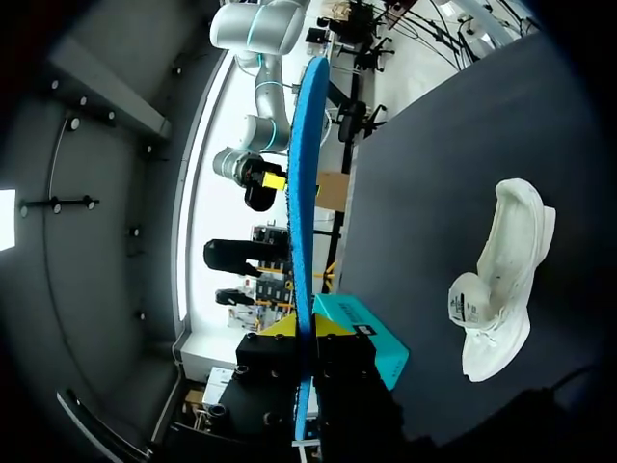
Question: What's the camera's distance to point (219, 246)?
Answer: 7.1 feet or so.

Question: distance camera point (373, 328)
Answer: That's 1.7 feet.

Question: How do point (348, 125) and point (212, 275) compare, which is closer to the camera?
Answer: Point (348, 125).

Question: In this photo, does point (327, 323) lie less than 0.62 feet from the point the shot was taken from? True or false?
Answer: True.

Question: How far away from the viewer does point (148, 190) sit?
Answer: Roughly 8.2 feet.

